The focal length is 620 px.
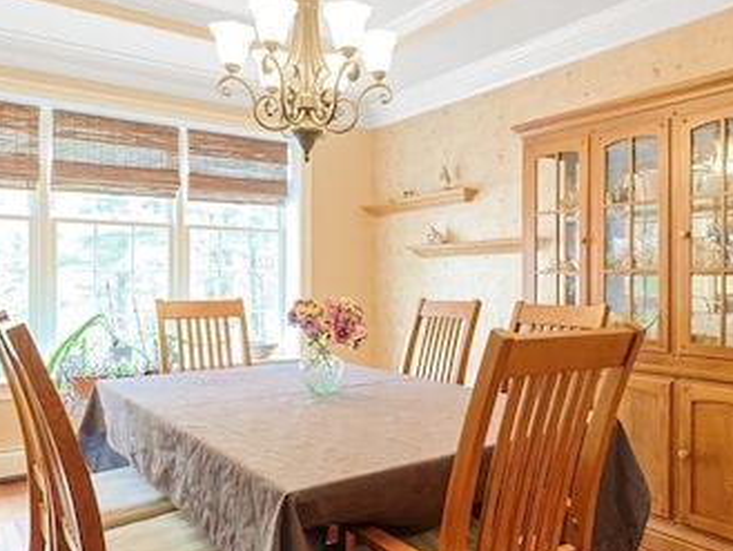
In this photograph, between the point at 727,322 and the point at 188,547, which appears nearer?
the point at 188,547

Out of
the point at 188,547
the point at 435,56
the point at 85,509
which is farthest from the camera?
the point at 435,56

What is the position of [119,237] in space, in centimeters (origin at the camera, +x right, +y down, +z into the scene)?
(-163, -25, 419)

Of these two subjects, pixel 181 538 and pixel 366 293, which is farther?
pixel 366 293

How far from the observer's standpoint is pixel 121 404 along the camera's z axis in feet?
7.01

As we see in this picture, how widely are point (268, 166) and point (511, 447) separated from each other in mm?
3871

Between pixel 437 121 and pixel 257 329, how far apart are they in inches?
80.7

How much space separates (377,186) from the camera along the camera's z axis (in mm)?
5099

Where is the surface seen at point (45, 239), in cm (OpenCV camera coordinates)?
(-198, -22, 392)

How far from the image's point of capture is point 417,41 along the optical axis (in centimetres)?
374

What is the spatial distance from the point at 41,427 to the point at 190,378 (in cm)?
112

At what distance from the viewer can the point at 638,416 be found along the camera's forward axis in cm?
275

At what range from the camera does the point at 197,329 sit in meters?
3.03

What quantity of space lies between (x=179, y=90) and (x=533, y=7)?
2393 mm

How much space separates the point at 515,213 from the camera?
3.88 m

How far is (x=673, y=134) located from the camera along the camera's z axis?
2648 millimetres

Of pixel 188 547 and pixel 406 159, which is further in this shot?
pixel 406 159

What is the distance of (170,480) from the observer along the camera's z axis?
1.72 metres

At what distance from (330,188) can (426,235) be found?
901mm

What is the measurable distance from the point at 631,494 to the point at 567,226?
1710 mm

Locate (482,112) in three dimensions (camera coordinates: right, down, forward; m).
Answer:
(0.78, -1.08, 4.16)

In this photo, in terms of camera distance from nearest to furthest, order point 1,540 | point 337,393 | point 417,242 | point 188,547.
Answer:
1. point 188,547
2. point 337,393
3. point 1,540
4. point 417,242

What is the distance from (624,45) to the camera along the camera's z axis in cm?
327
